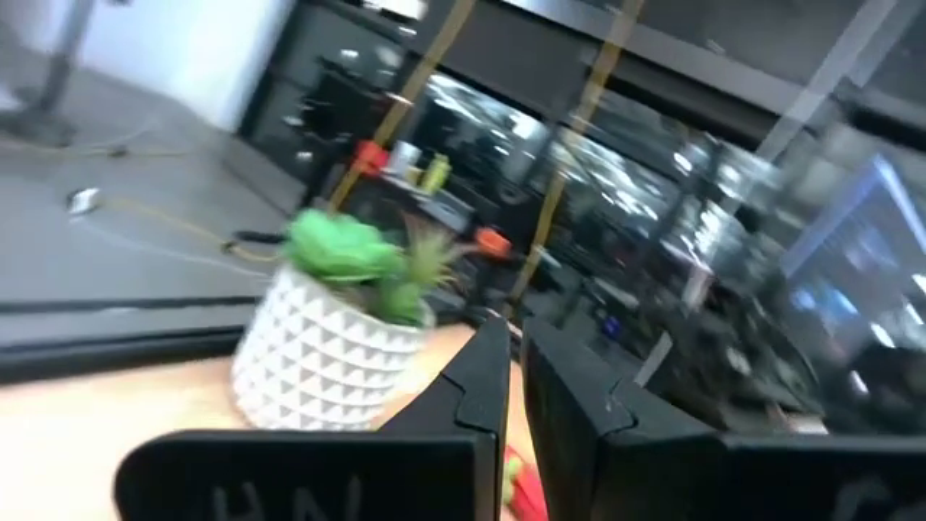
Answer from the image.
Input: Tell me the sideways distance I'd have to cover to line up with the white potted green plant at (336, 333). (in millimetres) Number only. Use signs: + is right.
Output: -109
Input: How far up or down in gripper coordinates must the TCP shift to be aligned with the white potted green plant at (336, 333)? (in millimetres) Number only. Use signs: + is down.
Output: 113
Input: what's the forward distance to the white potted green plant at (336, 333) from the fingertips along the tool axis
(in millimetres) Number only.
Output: 216
